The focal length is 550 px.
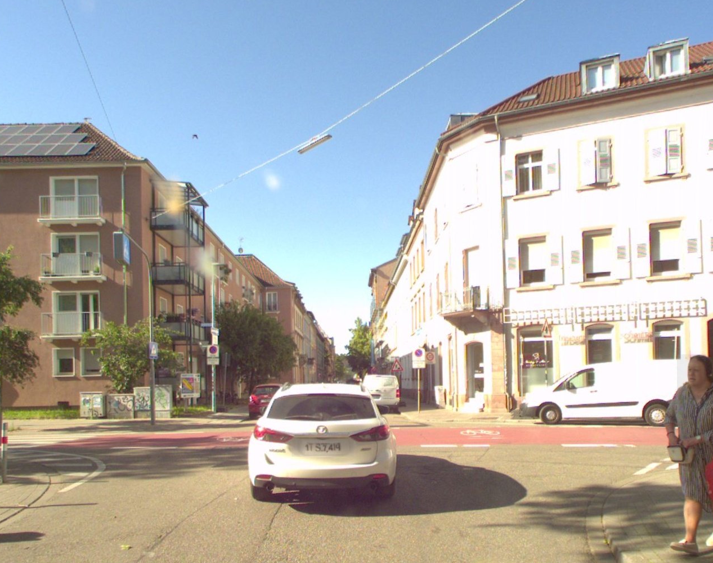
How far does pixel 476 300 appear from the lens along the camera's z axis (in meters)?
27.8

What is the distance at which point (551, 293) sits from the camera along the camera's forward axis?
2220cm

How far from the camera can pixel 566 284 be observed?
22.0 metres

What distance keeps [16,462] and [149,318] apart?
1562 cm

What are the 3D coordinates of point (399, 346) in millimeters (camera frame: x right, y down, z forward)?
(4097, 6331, 52381)

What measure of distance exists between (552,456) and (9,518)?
27.9ft

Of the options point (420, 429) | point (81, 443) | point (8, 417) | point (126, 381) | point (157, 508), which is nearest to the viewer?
point (157, 508)

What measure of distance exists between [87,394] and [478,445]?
17766mm

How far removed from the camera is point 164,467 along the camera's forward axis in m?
9.11

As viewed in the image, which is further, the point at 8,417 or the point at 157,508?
the point at 8,417

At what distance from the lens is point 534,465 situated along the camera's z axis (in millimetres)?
8790

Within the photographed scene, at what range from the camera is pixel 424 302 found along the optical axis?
118ft

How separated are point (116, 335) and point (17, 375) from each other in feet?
15.8

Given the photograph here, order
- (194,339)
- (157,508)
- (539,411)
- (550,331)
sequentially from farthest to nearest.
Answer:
1. (194,339)
2. (550,331)
3. (539,411)
4. (157,508)

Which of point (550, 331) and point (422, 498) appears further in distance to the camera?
point (550, 331)

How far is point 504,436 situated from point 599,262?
11.6 metres

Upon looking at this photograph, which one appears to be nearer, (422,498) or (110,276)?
(422,498)

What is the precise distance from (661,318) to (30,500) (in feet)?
68.8

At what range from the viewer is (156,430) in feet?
58.3

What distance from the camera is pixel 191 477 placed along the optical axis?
26.4 feet

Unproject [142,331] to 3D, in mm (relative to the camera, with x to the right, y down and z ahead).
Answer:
(-9350, 2215, 23730)

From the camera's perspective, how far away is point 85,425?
19716mm

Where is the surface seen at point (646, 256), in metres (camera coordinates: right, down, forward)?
(10.94, -0.83, 21.08)
